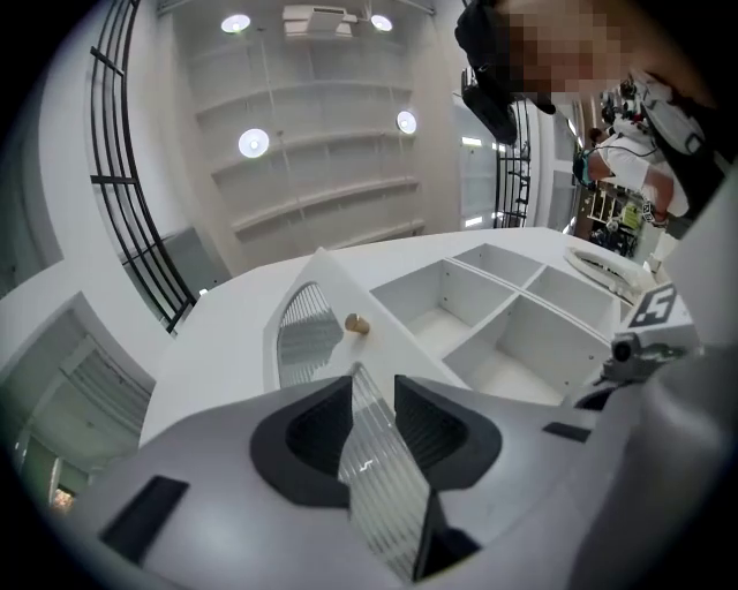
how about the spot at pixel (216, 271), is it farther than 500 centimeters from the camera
Nope.

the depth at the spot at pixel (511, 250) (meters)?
0.640 meters.

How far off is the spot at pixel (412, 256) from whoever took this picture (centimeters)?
133.3 centimeters.

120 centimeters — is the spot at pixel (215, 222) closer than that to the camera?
Nope.

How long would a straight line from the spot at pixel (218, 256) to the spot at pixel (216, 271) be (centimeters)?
29.7 centimeters.

